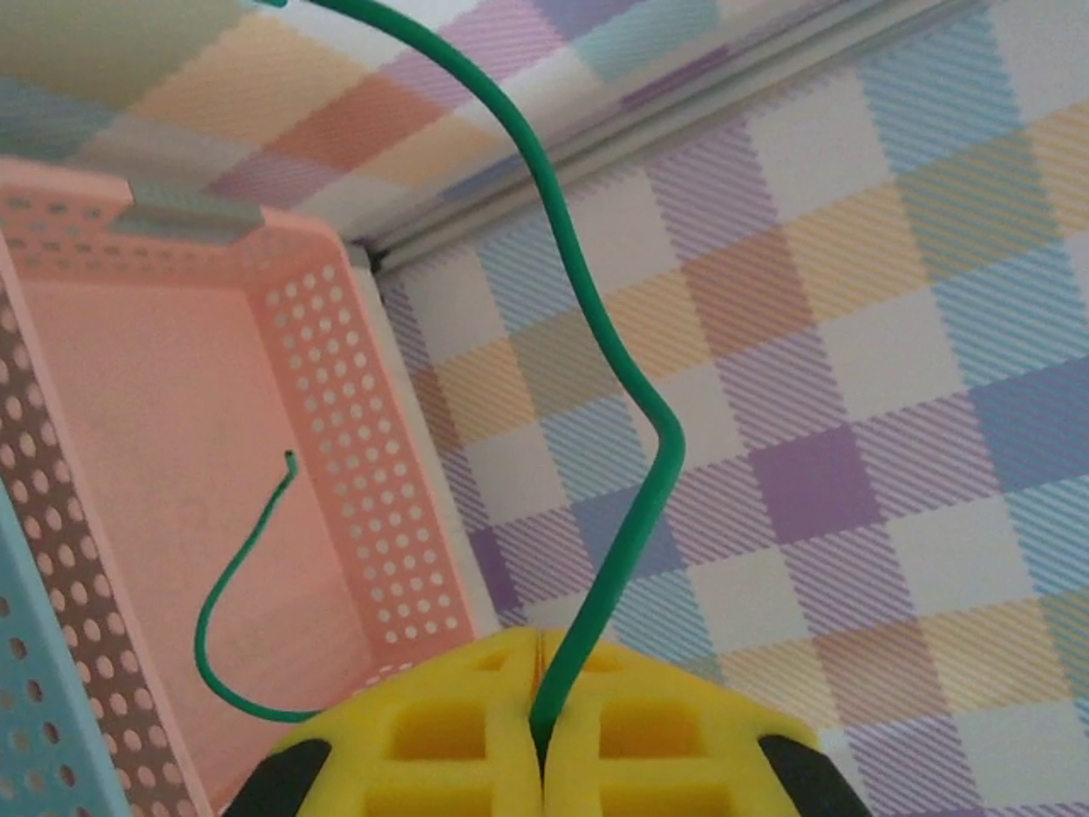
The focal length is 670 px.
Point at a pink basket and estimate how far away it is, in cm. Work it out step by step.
Location: (188, 336)
Endpoints: (102, 177), (309, 707)
Size in pixels = √((309 - 102)² + (707 - 177)²) = 569 px
Real size ≈ 30.0 cm
Depth = focal length · real size / size in pixels = 670 · 30.0 / 569 = 35.3 cm
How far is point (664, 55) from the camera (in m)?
0.472
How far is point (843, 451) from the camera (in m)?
0.562
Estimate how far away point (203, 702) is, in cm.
33.4
